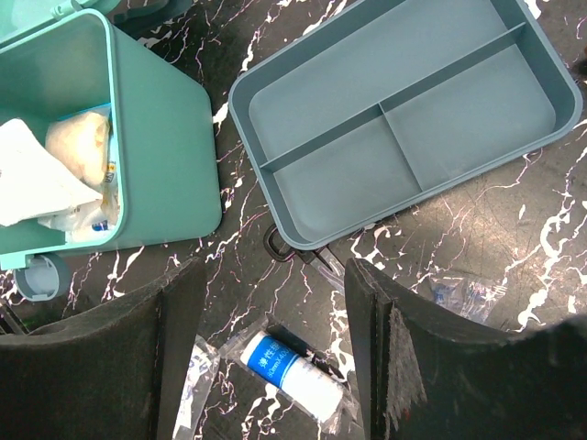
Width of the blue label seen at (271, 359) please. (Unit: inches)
Approximately 1.2 inches.
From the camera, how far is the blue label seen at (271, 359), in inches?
Approximately 11.2 inches.
